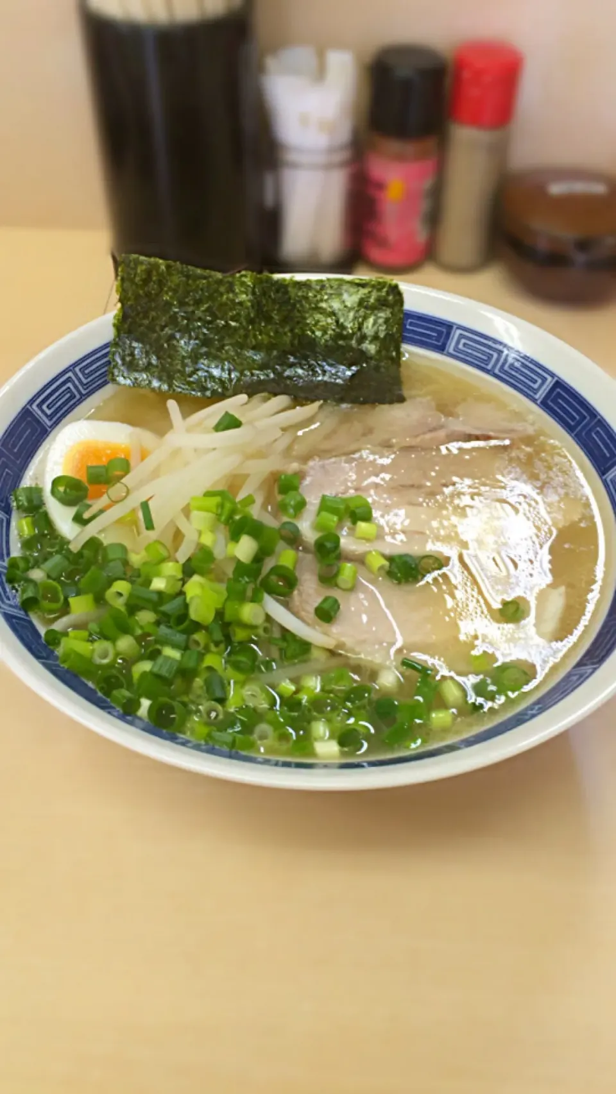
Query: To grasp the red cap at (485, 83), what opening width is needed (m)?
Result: Around 0.029 m, I'd say.
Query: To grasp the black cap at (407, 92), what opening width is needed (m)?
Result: Around 0.041 m, I'd say.
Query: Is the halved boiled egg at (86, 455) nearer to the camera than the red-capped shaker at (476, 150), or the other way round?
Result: It's the halved boiled egg.
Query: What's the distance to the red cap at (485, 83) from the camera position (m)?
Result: Roughly 0.504 m from the viewpoint.
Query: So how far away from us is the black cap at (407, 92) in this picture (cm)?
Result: About 49.8 cm from the camera.
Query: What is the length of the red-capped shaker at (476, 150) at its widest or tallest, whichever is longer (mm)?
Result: close to 104 mm
